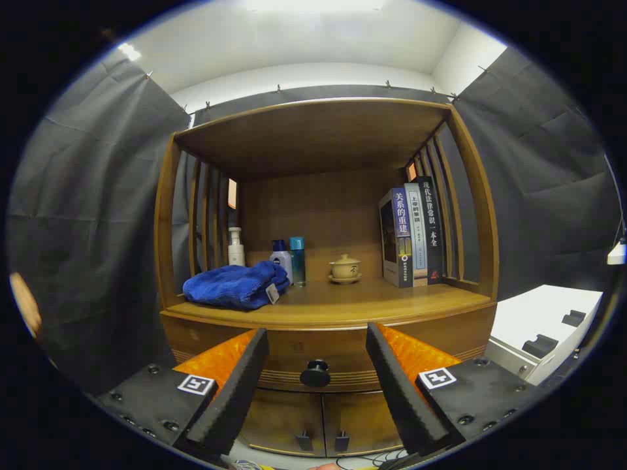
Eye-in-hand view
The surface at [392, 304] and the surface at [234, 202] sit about 0.580m from each other.
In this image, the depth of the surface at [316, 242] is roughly 0.671m.
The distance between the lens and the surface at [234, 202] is 0.667m.
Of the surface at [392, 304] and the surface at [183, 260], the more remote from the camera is the surface at [183, 260].
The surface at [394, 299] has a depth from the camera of 0.349m.
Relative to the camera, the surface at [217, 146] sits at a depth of 0.437m.
